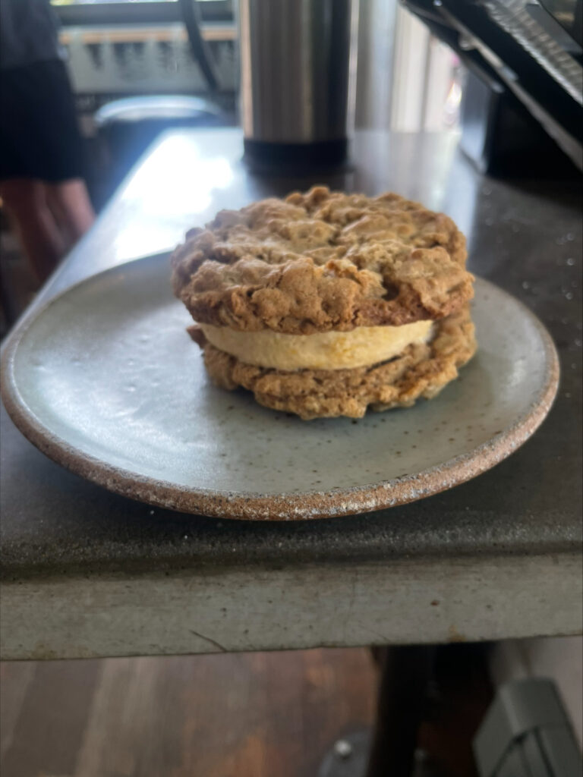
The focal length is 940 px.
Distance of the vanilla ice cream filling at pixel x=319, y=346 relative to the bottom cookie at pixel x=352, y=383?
Approx. 0.015 m.
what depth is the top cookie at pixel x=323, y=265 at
Approx. 0.287 m.
